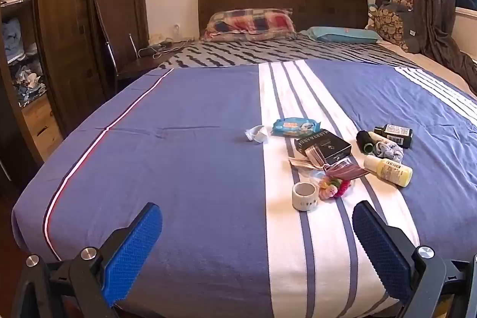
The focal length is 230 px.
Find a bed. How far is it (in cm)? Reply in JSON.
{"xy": [183, 159], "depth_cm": 40.1}
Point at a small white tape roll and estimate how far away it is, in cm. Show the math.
Pixel: (305, 195)
Opposite edges: (305, 181), (305, 211)
Size in the image = 211 - 181 = 30 px
True size ~ 3.9 cm
Distance from the camera = focal length * true size / size in the image = 230 * 3.9 / 30 = 29.9 cm
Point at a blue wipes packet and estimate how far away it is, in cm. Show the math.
Pixel: (294, 126)
Opposite edges: (272, 127), (320, 127)
Size in the image = 320 - 272 = 48 px
True size ~ 9.5 cm
Distance from the camera = focal length * true size / size in the image = 230 * 9.5 / 48 = 45.5 cm
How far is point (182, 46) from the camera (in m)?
1.67
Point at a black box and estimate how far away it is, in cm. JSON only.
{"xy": [322, 145], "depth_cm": 39.1}
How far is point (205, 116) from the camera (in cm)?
54.8
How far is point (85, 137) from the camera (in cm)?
46.4
